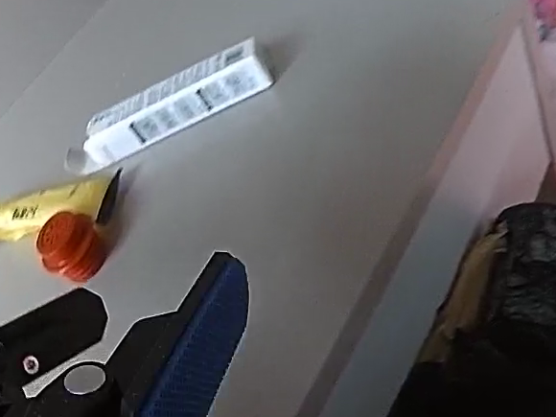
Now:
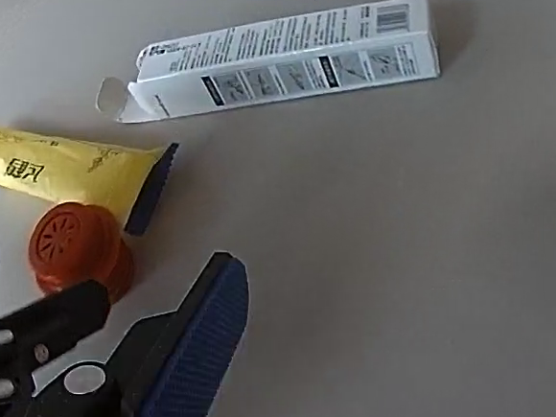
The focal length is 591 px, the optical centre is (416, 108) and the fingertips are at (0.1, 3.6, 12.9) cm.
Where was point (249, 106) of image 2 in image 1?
[161, 138]
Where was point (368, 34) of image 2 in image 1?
[221, 68]
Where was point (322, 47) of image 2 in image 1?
[195, 84]
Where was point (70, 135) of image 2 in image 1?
[52, 185]
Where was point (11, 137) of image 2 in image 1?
[11, 201]
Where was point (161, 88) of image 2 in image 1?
[105, 140]
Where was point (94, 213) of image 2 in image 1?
[75, 214]
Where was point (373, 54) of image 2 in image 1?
[226, 80]
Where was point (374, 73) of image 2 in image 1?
[231, 93]
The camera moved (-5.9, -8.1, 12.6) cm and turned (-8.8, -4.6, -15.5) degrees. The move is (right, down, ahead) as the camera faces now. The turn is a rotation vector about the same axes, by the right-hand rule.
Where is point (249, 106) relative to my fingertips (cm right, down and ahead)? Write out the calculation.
In image 1: (161, 138)
Lens distortion: significant, but it mostly cancels in the depth
Without the rotation = (161, 138) rotated by (8.8, 4.6, 15.5) degrees = (226, -13)
Disparity in y = -13 - 106 = -119 px
Pixels from centre = -13 - 108 = -121 px
Depth = (focal length * move down - pixels from centre * move ahead) / disparity = (591 * (-8.1) - (-121) * 12.6) / (-119) = (-4787.1 - (-1524.6)) / (-119) = -3262.5 / (-119) = 27.4 cm
Right of the camera ~ -8.0 cm
Down from the camera ~ -0.1 cm
Offset = (right, down, depth) - fingertips = (-8.0, -0.1, 27.4) - (0.1, 3.6, 12.9) = (-8.1, -3.7, 14.5) cm
Between the fingers? no
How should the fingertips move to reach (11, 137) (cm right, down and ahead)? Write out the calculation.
In image 1: (11, 201)
Lens distortion: too large to triangulate
Depth ~ 25.2 cm
Right of the camera ~ -20.9 cm
Down from the camera ~ 1.5 cm
Offset = (right, down, depth) - fingertips = (-20.9, 1.5, 25.2) - (0.1, 3.6, 12.9) = (-21.0, -2.1, 12.3) cm
Between the fingers? no
